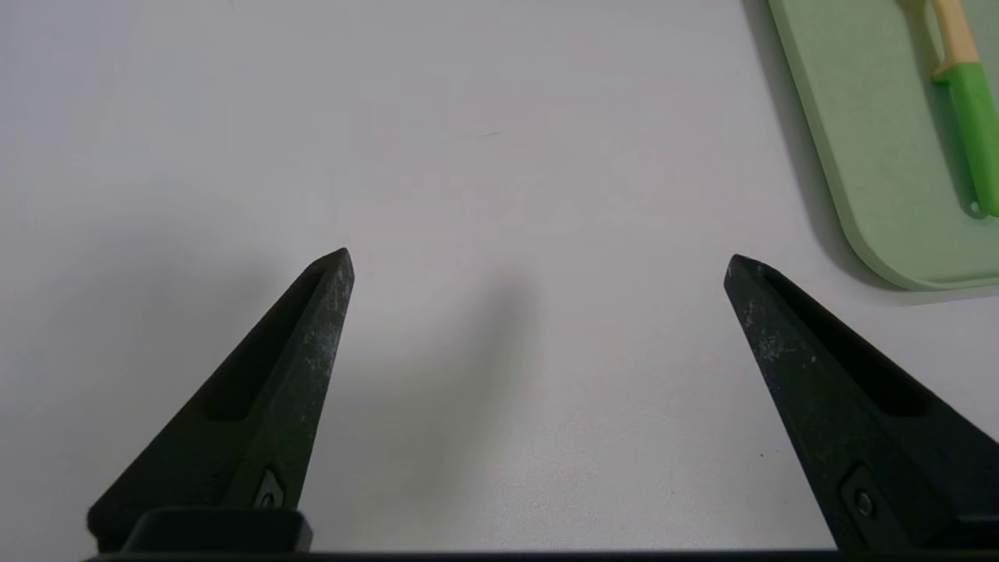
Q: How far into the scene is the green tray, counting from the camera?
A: 23.7 cm
